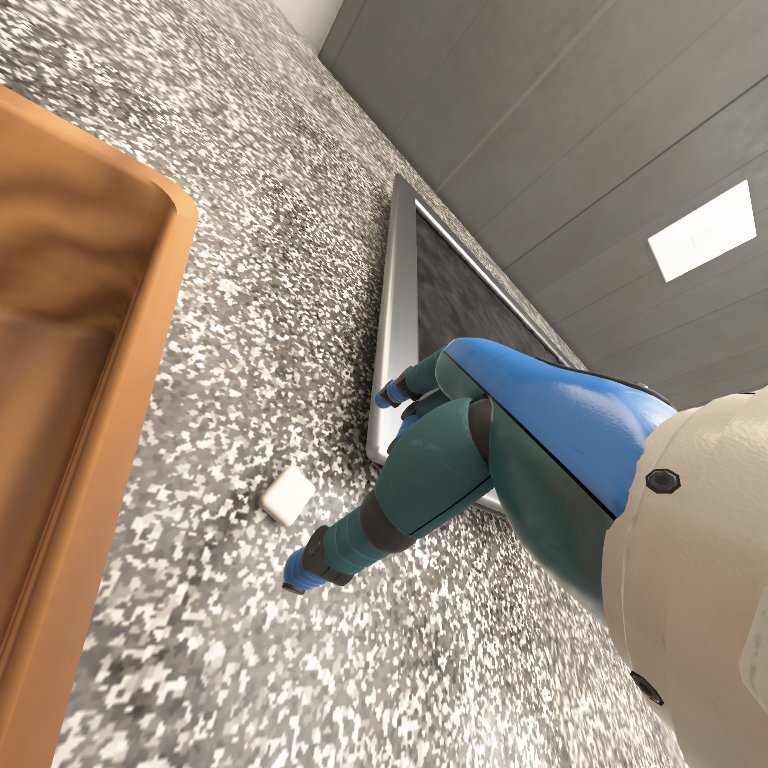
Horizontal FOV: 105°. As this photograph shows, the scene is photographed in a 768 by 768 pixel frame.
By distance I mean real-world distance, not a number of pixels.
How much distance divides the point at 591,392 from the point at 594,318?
1.70m

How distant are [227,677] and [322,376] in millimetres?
224

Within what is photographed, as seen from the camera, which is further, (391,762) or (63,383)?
(391,762)

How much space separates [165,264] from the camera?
0.374 feet

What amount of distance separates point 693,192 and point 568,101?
0.57 meters

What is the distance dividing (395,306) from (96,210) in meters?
0.27

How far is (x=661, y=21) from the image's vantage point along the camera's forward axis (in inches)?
28.10

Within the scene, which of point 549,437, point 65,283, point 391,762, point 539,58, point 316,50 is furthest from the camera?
point 316,50

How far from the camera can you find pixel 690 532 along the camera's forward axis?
1.41 inches

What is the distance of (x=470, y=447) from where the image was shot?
0.262 ft

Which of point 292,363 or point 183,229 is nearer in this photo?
point 183,229

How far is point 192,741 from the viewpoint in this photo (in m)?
0.14

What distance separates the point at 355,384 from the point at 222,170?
0.967 ft

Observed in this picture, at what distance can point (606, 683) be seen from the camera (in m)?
0.41

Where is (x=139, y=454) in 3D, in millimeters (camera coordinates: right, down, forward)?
(-149, 43, 178)

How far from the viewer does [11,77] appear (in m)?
0.23

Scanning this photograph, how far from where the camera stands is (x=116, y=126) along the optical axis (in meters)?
0.27

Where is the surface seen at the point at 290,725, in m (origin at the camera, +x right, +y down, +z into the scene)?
(-0.055, 0.200, 0.170)

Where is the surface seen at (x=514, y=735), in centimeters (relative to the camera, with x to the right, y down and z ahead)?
(12.1, 32.6, 27.0)

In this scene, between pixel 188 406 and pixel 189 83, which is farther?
pixel 189 83

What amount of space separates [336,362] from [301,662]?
9.72 inches

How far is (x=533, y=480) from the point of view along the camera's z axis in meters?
0.06

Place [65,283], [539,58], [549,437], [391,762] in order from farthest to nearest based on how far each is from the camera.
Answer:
[539,58] → [391,762] → [65,283] → [549,437]
